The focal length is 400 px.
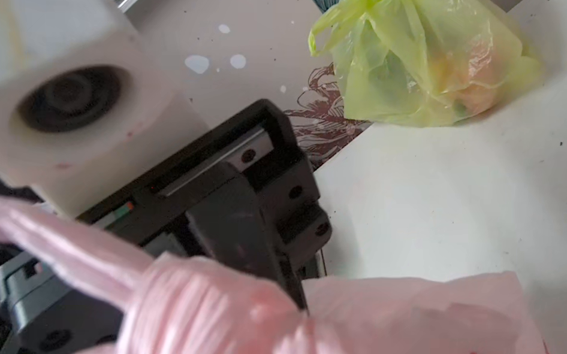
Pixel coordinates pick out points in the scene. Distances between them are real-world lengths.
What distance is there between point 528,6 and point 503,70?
19.7 cm

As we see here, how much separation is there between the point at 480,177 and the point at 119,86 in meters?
0.446

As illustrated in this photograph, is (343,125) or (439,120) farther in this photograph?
(343,125)

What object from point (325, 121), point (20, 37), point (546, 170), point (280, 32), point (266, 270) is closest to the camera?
point (20, 37)

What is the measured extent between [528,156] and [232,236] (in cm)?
40.7

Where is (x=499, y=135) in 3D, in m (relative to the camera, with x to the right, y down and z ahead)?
(0.270, -0.049, 0.458)

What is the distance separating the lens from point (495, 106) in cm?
48.7

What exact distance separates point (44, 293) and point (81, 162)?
5.4 cm

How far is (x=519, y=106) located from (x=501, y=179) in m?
0.105

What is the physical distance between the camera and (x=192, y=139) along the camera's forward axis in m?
0.153

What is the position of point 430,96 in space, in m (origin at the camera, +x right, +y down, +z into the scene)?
(0.192, -0.098, 0.492)

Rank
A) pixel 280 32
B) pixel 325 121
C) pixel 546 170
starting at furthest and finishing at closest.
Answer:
1. pixel 325 121
2. pixel 280 32
3. pixel 546 170

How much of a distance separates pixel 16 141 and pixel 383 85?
50.5 centimetres

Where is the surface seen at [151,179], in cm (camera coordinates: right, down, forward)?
(-4.2, 0.0, 14.9)

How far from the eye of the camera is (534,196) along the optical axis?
0.381 m

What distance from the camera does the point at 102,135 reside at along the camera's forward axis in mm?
96

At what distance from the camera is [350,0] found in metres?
0.457

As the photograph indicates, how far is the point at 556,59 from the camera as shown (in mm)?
452

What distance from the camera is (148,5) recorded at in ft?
2.062

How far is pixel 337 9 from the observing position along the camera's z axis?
1.423 feet

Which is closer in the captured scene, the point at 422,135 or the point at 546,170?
the point at 546,170

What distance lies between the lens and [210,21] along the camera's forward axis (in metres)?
0.642

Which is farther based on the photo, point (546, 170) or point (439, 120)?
point (439, 120)
